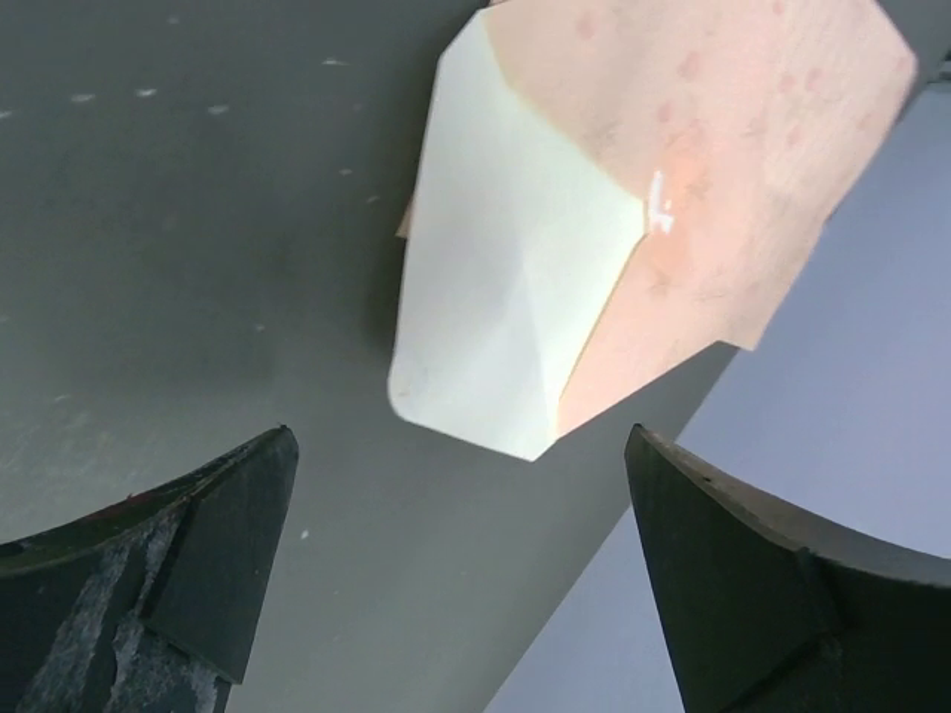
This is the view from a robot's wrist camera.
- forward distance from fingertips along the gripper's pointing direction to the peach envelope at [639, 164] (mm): 96
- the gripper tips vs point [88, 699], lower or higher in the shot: higher
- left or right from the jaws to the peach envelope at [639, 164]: right
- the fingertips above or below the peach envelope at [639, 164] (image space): below
